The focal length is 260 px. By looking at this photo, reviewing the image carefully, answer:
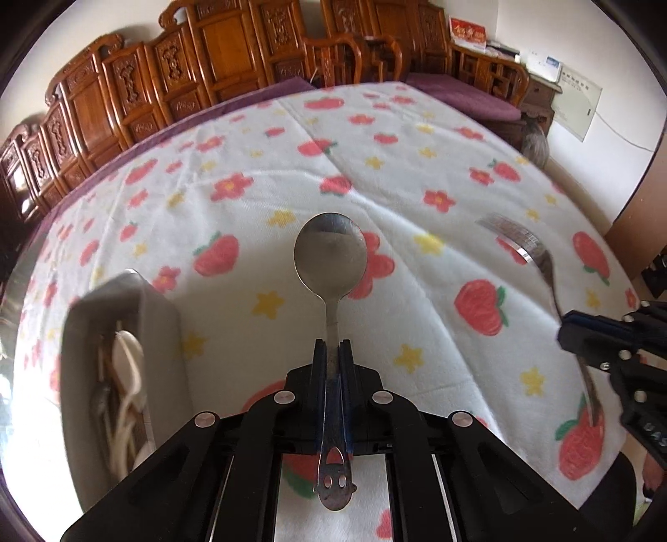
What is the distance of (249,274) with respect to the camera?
209 millimetres

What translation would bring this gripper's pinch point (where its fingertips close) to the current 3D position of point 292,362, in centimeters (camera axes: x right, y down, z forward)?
(-2.8, 1.9, 3.8)

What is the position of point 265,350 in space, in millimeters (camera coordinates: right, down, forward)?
(-48, 48, 174)

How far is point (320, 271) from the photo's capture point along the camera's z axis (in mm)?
146

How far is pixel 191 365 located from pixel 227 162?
0.906 feet

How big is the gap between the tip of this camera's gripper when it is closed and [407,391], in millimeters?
65

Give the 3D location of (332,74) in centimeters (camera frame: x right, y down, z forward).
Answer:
(-0.4, -72.2, 66.5)

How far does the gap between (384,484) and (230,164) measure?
38.5 centimetres

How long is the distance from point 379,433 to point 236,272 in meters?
0.183

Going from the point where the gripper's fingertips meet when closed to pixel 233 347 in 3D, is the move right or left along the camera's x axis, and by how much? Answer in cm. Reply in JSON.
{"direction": "left", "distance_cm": 7.4}

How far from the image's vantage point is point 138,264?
22.8 cm

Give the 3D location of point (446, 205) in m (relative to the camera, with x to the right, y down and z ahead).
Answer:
(0.117, -0.081, 0.239)

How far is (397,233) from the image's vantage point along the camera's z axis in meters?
0.221

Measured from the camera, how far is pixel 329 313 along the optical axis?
14.0 centimetres

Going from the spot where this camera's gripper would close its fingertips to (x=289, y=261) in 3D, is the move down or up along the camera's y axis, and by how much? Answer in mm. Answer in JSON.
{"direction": "up", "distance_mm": 54}

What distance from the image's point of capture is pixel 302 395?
3.28 inches

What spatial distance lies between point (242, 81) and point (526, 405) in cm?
127.8

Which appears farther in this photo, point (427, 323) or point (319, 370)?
point (427, 323)

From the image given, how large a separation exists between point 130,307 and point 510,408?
0.324 metres

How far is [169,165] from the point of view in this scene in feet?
1.114

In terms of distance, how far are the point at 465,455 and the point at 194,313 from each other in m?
0.210

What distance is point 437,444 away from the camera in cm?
6.3

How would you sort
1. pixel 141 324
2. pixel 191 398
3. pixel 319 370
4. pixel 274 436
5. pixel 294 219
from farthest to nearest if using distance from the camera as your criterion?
1. pixel 294 219
2. pixel 191 398
3. pixel 141 324
4. pixel 319 370
5. pixel 274 436

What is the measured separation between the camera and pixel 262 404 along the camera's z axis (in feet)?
0.245

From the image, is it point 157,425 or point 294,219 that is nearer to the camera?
point 157,425

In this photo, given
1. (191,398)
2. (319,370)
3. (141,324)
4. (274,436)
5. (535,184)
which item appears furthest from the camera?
(535,184)
